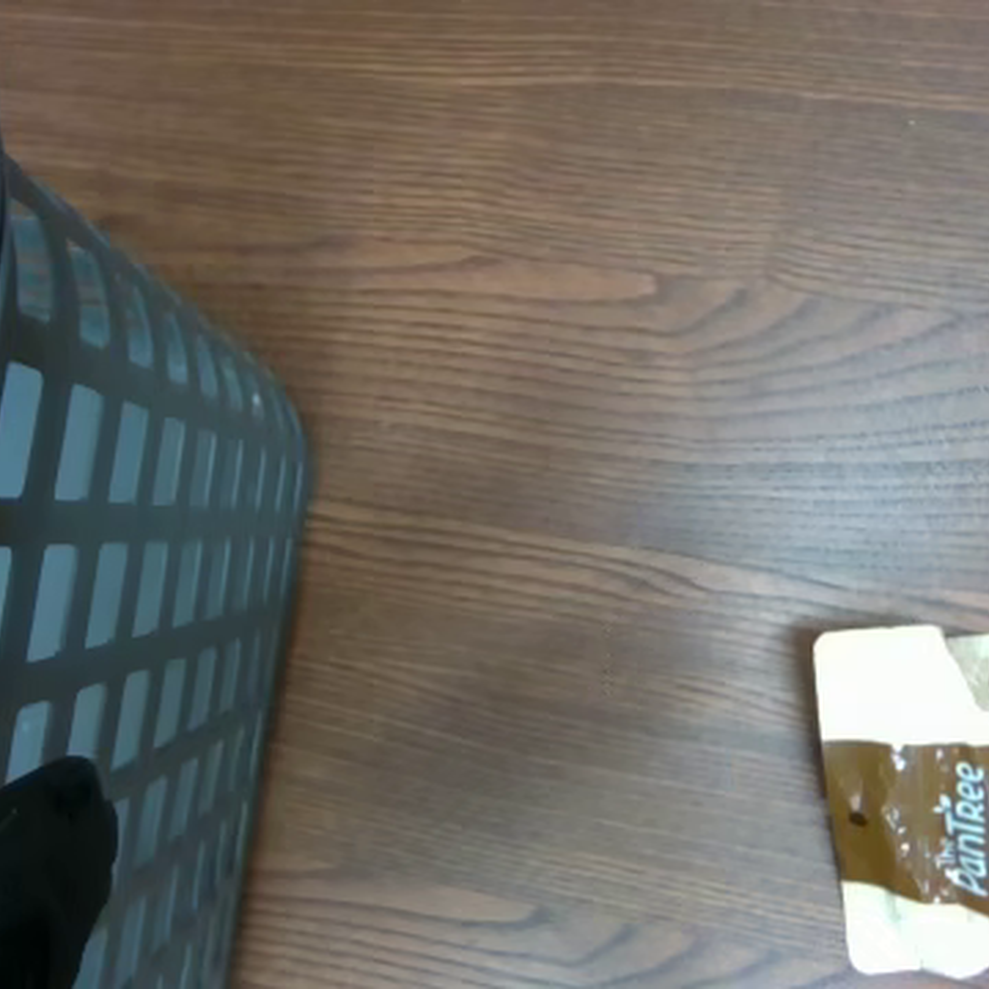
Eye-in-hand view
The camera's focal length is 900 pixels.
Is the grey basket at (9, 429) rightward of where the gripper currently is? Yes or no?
No
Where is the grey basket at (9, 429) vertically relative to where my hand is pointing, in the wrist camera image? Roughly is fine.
0.01 meters up
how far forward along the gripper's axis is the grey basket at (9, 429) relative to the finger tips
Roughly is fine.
0.09 meters
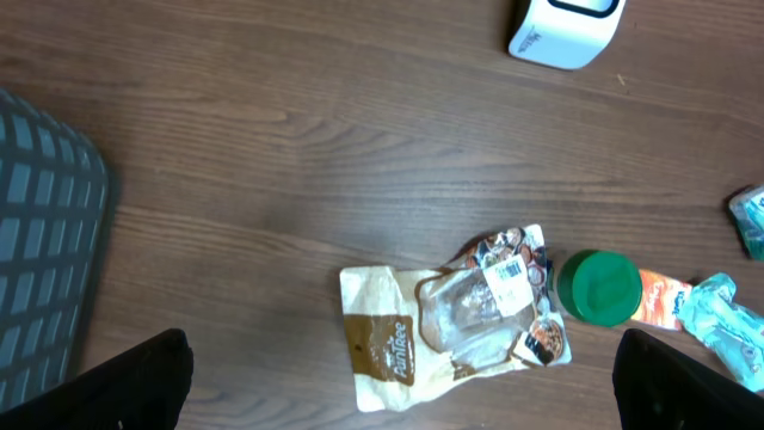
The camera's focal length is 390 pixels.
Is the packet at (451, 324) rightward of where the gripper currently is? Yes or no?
Yes
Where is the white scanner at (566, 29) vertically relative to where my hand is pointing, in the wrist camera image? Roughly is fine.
0.07 meters up
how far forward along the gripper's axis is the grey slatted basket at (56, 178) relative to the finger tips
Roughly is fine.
0.19 meters
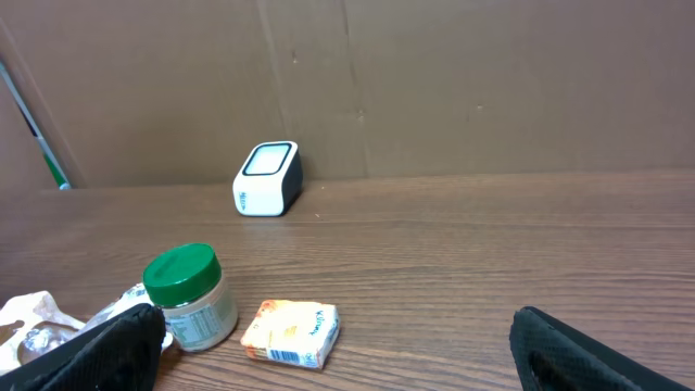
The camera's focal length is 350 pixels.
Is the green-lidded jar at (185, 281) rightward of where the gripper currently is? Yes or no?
No
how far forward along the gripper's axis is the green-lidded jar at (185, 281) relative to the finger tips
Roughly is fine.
0.17 meters
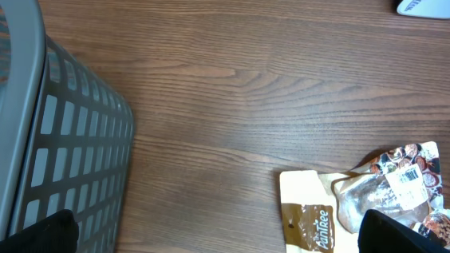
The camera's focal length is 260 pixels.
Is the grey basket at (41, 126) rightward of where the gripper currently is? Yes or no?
No
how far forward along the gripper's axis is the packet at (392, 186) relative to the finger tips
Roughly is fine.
0.20 meters
